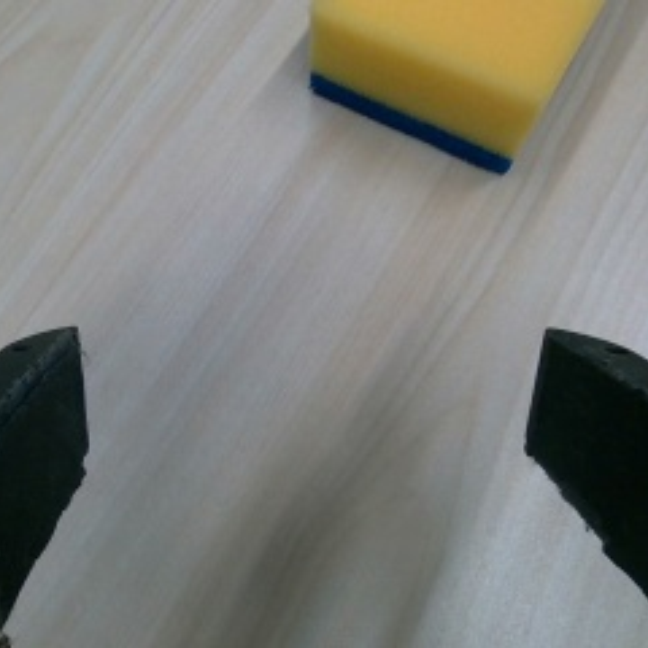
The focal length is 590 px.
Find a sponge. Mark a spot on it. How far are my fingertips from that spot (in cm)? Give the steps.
Where the fingertips would meet: pixel (306, 363), depth ≈ 11.4 cm
Sponge: pixel (444, 66), depth ≈ 15.3 cm
Ahead = object depth - fingertip depth = 15.3 - 11.4 = 3.9 cm
Right of the fingertips ≈ 4.0 cm
Down from the fingertips ≈ -7.5 cm
Distance = √(ahead² + right² + down²) = √(3.9² + 4.0² + (-7.5)²) = 9.4 cm
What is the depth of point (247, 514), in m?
0.155
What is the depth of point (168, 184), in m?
0.189
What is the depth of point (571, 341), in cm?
9.0
